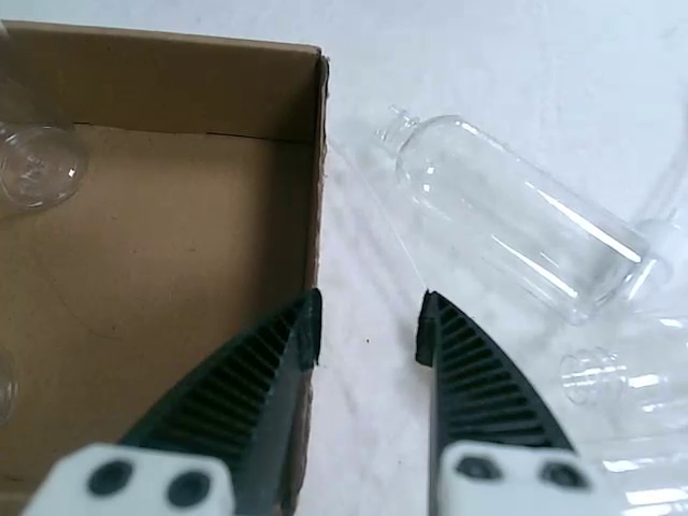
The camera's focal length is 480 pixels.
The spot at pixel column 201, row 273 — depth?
around 19.7 cm
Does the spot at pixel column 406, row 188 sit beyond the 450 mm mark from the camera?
no
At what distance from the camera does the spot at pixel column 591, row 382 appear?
around 19.2 cm
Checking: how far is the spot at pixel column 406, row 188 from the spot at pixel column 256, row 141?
around 7.4 cm
